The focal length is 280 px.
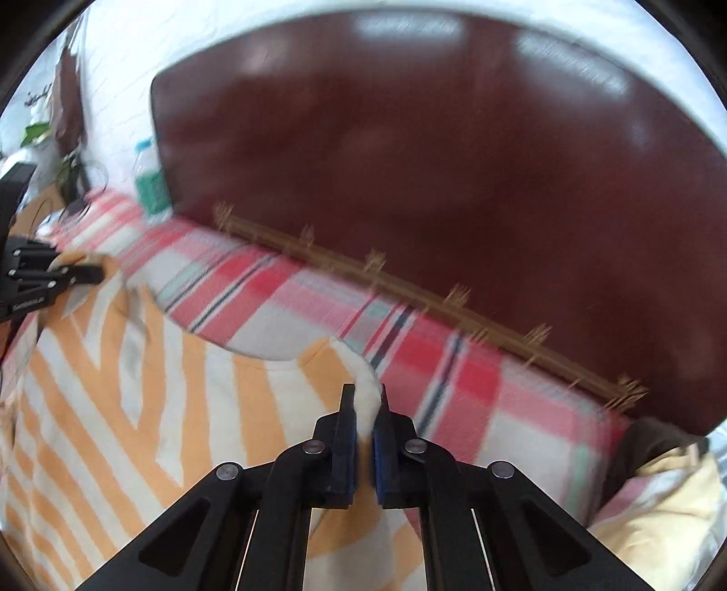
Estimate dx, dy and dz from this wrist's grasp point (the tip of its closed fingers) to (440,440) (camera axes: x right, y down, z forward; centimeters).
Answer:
(4.8, 4.4, 3.7)

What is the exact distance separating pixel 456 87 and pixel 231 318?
249mm

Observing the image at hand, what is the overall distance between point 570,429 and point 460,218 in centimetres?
18.7

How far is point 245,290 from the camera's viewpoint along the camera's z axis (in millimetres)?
250

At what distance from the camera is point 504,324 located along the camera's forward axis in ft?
0.712

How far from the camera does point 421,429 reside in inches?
6.77

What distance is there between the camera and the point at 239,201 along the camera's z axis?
11.00 inches

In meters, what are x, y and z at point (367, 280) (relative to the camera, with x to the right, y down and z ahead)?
(0.002, -0.036, 0.262)

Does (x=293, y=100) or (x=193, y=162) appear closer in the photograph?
(x=293, y=100)

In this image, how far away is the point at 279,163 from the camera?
0.722 ft

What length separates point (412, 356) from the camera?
0.209 m

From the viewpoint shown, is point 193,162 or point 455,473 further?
point 193,162

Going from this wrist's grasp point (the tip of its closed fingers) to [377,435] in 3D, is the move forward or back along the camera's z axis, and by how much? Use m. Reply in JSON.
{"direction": "back", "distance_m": 0.037}

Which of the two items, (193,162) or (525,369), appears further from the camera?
(193,162)

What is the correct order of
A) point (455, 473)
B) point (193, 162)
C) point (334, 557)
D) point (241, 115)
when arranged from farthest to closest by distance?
point (193, 162), point (241, 115), point (334, 557), point (455, 473)

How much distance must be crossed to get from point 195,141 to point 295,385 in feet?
1.028

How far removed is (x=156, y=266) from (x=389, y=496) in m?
0.361

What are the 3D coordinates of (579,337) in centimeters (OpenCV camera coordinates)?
(17.9, 1.6, 18.2)

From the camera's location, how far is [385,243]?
22.8 cm

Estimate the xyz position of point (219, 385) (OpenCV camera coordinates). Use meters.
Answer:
(-0.107, 0.049, 0.181)

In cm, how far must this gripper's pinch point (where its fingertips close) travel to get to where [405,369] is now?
7.8

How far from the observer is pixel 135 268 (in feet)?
0.900

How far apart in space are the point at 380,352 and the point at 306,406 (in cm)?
7.0

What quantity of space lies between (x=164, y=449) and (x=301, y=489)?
0.157 m

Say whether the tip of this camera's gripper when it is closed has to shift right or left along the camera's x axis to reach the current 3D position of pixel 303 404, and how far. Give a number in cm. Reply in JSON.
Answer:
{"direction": "left", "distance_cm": 4.2}

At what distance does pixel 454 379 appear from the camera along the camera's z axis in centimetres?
19.6

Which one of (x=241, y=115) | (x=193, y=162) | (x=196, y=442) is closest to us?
(x=196, y=442)
